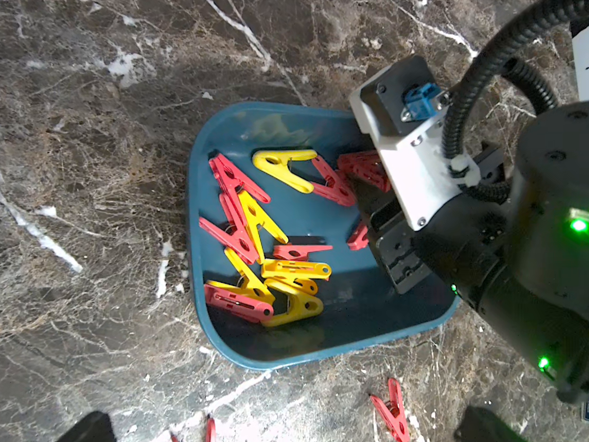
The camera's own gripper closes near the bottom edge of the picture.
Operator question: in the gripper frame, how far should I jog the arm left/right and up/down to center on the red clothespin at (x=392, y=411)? 10.6 cm to the right, 22.0 cm down
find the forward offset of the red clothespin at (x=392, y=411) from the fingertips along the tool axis 16.8 cm
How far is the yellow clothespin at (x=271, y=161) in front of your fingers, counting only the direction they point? 23.4 cm
